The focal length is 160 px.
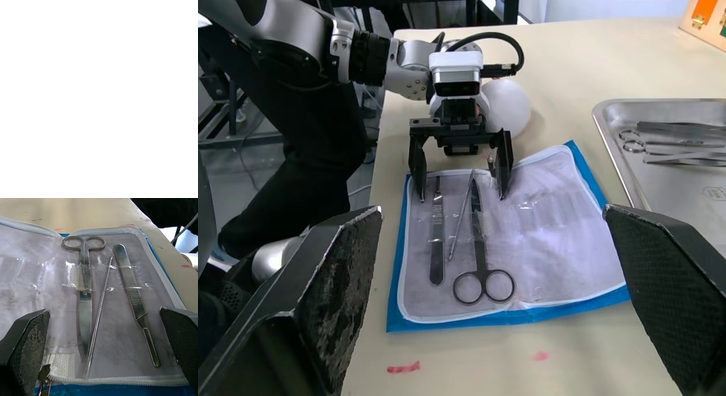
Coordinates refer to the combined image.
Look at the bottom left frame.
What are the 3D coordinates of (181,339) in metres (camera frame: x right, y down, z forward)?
(0.039, 0.020, 0.079)

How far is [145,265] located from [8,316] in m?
0.109

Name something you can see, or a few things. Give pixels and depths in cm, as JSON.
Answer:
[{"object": "thin probe", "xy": [99, 314], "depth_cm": 10.4}]

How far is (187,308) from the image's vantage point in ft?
0.376

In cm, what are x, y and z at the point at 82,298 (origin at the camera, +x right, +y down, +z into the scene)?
(-1.1, 0.1, 11.1)

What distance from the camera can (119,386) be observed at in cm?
7.6

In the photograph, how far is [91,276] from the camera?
5.00 inches

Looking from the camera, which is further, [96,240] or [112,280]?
[96,240]

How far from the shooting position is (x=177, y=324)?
0.081 m

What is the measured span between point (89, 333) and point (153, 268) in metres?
0.077

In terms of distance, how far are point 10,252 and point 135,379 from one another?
0.136 meters

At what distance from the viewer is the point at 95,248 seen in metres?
0.152

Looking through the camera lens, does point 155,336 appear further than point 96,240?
No

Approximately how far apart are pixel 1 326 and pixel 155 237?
0.173 meters

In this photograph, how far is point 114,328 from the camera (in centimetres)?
9.7

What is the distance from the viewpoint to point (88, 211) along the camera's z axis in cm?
25.9

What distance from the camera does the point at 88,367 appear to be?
0.082 metres

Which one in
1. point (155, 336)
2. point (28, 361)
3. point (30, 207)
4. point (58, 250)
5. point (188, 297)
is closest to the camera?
point (28, 361)
